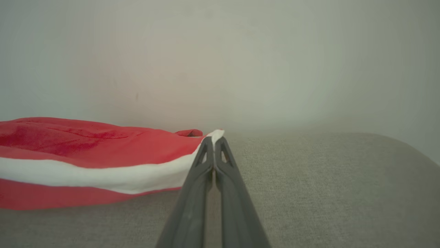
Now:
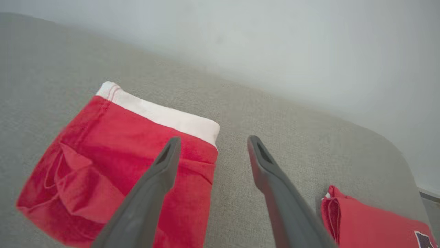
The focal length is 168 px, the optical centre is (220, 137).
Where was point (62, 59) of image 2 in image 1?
out of view
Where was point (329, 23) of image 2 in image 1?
[251, 26]
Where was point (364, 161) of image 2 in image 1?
[384, 181]
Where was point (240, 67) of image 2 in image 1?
[181, 111]
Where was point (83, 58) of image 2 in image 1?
out of view
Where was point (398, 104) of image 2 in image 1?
[380, 83]
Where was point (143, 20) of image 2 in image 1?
[56, 100]
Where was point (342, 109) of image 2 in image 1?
[319, 114]
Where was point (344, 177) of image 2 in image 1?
[369, 230]
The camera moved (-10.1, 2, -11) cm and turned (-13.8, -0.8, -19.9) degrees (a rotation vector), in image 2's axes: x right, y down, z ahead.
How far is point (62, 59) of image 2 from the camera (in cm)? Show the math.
In image 1: out of view, so can't triangulate
Depth ≈ 29.8 cm
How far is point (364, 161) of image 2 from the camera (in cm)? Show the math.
In image 1: (384, 181)
Lens distortion: too large to triangulate
Depth ≈ 30.3 cm
